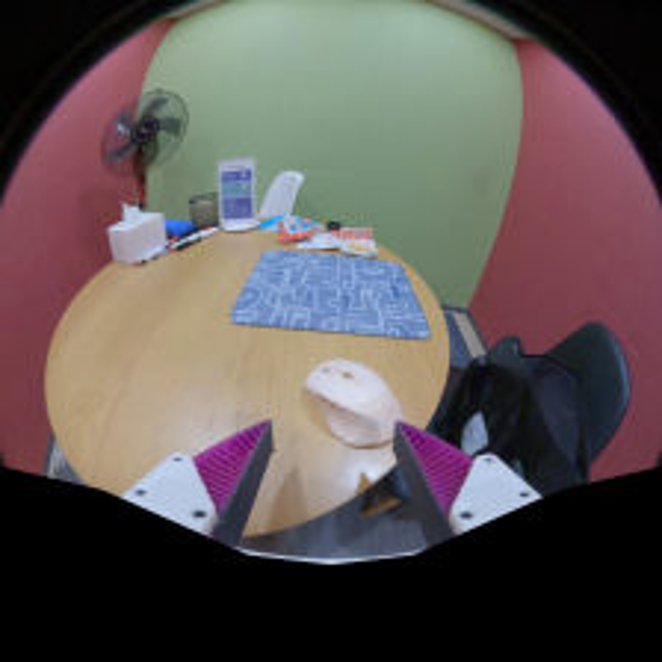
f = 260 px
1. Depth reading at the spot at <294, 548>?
Around 619 millimetres
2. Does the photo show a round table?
Yes
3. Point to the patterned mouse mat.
<329, 291>
